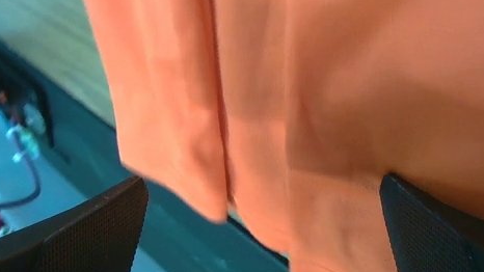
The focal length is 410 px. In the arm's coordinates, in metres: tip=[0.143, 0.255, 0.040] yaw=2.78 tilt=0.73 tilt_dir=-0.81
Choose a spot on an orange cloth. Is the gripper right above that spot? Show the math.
Orange cloth: pixel (308, 37)
Spot straight below the gripper: (291, 159)
Offset right in the image ≈ 0.005 m
Offset up in the image ≈ 0.050 m
Image right, in the arm's axes = (cos(yaw), sin(yaw)) = (cos(2.78), sin(2.78)) = (-0.935, 0.354)
Image up, in the arm's axes = (-sin(yaw), cos(yaw)) = (-0.354, -0.935)
Move = offset right · image right + offset up · image up = 0.005 · (-0.935, 0.354) + 0.050 · (-0.354, -0.935) = (-0.022, -0.045) m
New position = tip + move = (0.143, 0.255) + (-0.022, -0.045) = (0.121, 0.210) m
Length of the move = √((-0.022)² + (-0.045)²) = 0.050 m
Lined up (within 0.02 m)? 0.050 ≥ 0.02, so no
